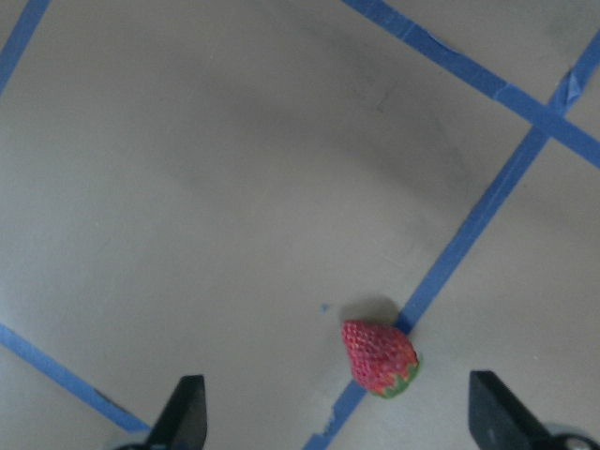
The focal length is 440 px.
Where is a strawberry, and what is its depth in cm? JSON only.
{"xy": [382, 355], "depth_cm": 19.1}
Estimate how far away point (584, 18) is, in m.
0.194
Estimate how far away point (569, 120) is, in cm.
19.9
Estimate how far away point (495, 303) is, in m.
0.210
